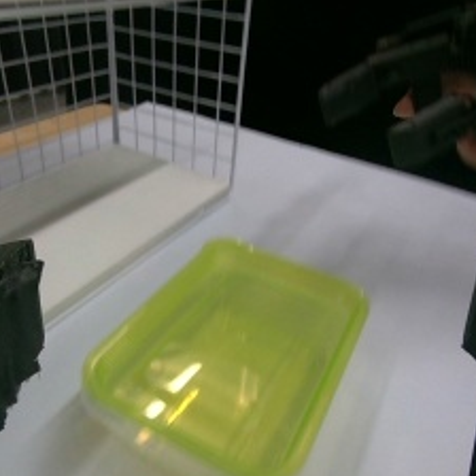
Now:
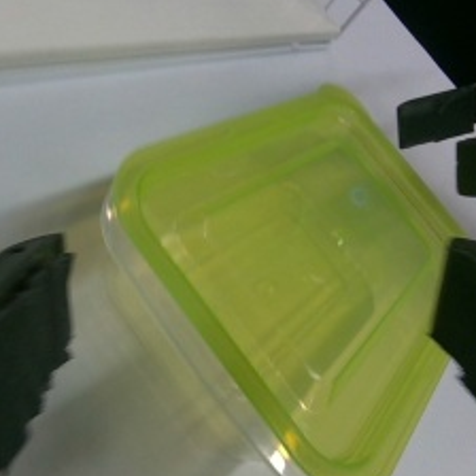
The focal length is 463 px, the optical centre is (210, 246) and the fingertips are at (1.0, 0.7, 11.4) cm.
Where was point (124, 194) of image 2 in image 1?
[94, 391]
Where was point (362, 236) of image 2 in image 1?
[293, 325]
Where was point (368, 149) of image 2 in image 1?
[257, 266]
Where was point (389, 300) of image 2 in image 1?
[335, 351]
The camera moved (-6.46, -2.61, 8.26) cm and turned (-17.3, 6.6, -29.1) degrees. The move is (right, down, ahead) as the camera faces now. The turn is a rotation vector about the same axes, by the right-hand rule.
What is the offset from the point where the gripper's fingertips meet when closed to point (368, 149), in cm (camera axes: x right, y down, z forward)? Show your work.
Match in image 1: (257, 266)
Lens distortion: small
Corrected for the turn = (257, 266) rotated by (17.3, -6.6, 29.1) degrees = (226, 137)
Disparity in x = 226 - 368 = -142 px
Pixels from centre = 226 - 210 = 16 px
Depth = (focal length · move right - pixels from centre · move ahead) / disparity = (463 · (-6.46) - 16 · 8.26) / (-142) = (-2990.98 - 132.16) / (-142) = -3123.14 / (-142) = 22.0 cm
Right of the camera = (x - centre x) · depth / focal length = (368 - 210) · 22.0 / 463 = 7.5 cm
Down from the camera = (y - centre y) · depth / focal length = (149 - 246) · 22.0 / 463 = -4.6 cm
From the fingertips = (right, down, depth) - fingertips = (7.5, -4.6, 22.0) - (1.0, 0.7, 11.4) = (6.5, -5.3, 10.6) cm
Between the fingers? no
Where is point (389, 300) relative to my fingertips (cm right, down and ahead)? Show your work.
Match in image 1: (335, 351)
Lens distortion: small
Corrected for the turn = (335, 351) rotated by (17.3, -6.6, 29.1) degrees = (249, 246)
Disparity in x = 249 - 389 = -140 px
Pixels from centre = 249 - 210 = 39 px
Depth = (focal length · move right - pixels from centre · move ahead) / disparity = (463 · (-6.46) - 39 · 8.26) / (-140) = (-2990.98 - 322.14) / (-140) = -3313.12 / (-140) = 23.7 cm
Right of the camera = (x - centre x) · depth / focal length = (389 - 210) · 23.7 / 463 = 9.2 cm
Down from the camera = (y - centre y) · depth / focal length = (300 - 246) · 23.7 / 463 = 2.8 cm
From the fingertips = (right, down, depth) - fingertips = (9.2, 2.8, 23.7) - (1.0, 0.7, 11.4) = (8.2, 2.1, 12.3) cm
Between the fingers? no
